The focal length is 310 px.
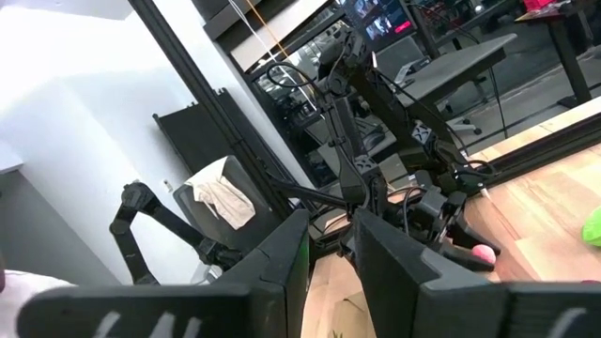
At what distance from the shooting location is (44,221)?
9.780 feet

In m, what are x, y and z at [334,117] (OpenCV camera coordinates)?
(0.047, -0.085, 0.507)

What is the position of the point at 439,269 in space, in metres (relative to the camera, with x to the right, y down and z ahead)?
(0.028, 0.021, 0.063)

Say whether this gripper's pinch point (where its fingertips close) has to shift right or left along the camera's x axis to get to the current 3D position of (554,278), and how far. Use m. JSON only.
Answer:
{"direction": "right", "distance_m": 0.301}

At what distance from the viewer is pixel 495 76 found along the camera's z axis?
318.7 centimetres

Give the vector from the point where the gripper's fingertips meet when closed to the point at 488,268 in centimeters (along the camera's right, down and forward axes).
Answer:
(25.6, 12.8, 33.4)

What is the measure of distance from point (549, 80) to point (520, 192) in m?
3.204

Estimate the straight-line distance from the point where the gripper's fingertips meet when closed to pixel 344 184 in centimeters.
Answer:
41.8

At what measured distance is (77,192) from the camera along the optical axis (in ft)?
9.798

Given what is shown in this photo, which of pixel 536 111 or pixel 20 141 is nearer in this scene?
pixel 536 111

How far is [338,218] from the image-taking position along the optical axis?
2.860ft

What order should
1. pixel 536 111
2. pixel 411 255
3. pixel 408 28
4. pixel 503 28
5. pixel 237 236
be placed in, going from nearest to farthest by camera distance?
pixel 411 255, pixel 408 28, pixel 237 236, pixel 536 111, pixel 503 28

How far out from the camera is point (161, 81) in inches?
135.79

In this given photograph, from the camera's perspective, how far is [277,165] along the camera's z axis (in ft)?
11.529

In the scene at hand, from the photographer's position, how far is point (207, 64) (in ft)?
11.233

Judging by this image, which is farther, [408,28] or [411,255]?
[408,28]

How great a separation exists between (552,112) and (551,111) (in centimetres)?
1.7

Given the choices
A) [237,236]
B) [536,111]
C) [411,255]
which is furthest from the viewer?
[536,111]

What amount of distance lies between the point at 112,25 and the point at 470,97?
397.9cm

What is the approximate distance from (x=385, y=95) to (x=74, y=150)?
3.291 m

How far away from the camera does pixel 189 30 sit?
3353 millimetres

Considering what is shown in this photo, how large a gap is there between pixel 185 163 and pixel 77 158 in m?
0.982

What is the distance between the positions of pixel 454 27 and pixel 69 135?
3936 millimetres

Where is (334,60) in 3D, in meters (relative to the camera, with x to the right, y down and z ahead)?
(0.050, -0.189, 0.530)

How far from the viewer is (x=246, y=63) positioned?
3.453 metres

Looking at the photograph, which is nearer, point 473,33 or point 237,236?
point 237,236

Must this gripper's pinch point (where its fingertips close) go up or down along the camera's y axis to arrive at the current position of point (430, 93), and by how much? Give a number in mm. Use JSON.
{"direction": "up", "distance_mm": 281}
